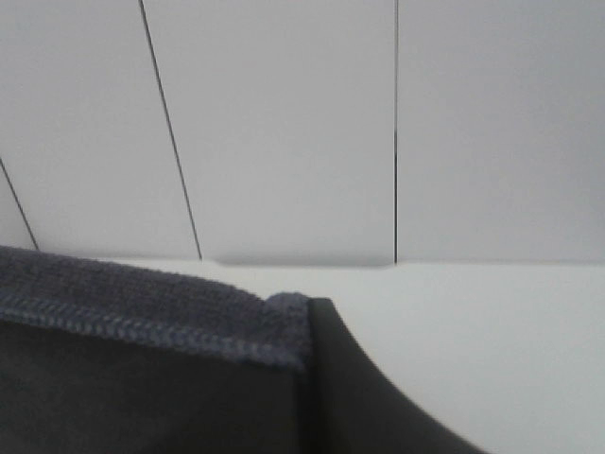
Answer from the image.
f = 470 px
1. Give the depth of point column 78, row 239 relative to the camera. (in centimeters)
101.5 cm
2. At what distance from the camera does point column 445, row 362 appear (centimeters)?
70.9 cm
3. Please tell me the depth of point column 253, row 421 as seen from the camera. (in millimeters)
68 mm
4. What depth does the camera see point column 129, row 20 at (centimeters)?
74.3 cm
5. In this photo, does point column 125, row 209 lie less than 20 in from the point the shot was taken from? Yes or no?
no
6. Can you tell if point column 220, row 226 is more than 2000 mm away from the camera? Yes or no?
no
